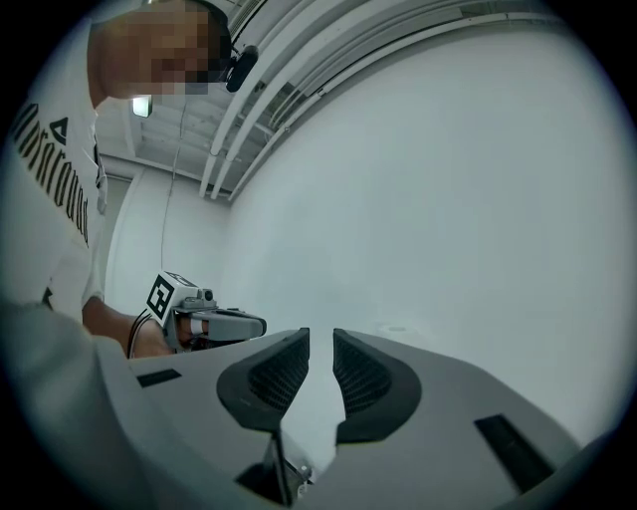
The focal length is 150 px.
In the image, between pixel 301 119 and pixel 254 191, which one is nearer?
pixel 301 119

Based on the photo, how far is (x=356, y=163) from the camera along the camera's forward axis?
0.537m

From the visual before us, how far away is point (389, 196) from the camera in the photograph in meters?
0.425

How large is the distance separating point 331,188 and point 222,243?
197.8 centimetres

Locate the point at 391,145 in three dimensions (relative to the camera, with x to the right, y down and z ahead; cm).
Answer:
(25.7, -38.9, 43.8)

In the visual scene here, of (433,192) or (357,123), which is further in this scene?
(357,123)

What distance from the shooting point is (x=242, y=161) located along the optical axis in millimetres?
1703

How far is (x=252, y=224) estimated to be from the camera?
3.933 ft

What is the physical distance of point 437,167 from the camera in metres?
0.328

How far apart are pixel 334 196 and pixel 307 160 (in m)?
0.399

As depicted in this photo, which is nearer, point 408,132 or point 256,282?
point 408,132

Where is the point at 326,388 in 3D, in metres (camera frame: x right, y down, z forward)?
(0.026, 0.490, 0.437)

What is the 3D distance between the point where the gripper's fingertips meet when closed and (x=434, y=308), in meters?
0.346

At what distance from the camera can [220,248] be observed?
1909 millimetres

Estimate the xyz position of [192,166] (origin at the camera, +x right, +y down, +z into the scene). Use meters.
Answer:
(-1.806, -1.243, 1.563)

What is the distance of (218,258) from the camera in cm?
186.2

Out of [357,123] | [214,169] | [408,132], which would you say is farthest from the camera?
[214,169]

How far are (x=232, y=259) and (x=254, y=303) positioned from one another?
78.8 cm

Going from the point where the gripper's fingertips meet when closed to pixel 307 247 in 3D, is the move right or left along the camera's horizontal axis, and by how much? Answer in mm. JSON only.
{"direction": "left", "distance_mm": 49}

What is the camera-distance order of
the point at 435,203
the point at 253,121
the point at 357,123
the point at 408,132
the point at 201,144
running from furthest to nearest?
the point at 201,144 > the point at 253,121 > the point at 357,123 > the point at 408,132 > the point at 435,203

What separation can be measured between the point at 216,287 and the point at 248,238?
1109 mm

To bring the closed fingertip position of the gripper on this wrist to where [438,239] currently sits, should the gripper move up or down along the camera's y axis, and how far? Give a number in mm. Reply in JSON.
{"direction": "up", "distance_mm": 90}

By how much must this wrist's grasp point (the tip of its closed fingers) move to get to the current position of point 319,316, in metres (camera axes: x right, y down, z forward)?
(0.008, 0.175, 0.421)

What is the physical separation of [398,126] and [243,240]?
138.1 centimetres

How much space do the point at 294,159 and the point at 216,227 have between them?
169.9 centimetres

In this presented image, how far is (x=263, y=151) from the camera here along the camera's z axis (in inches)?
47.36

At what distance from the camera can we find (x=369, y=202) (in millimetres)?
473
